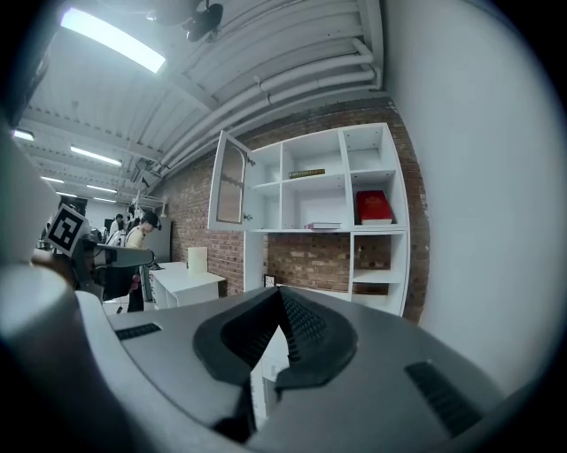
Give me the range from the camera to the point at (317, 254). 101 cm.
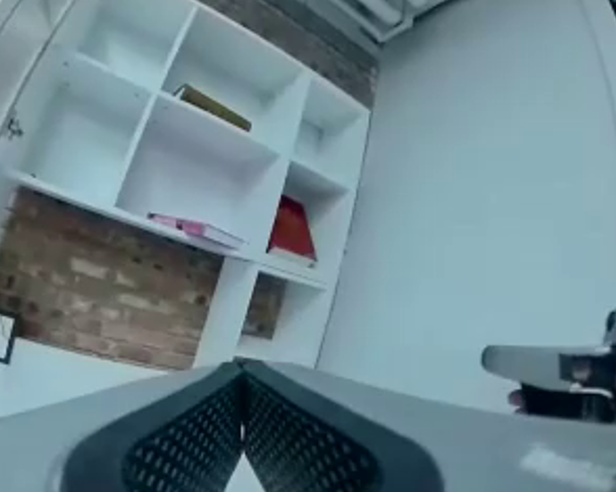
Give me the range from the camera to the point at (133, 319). 94 cm.
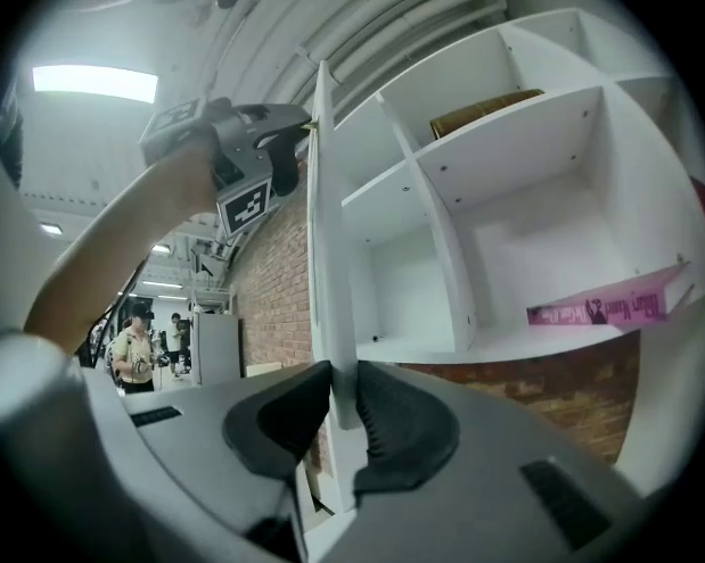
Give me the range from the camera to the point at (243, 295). 211 cm.
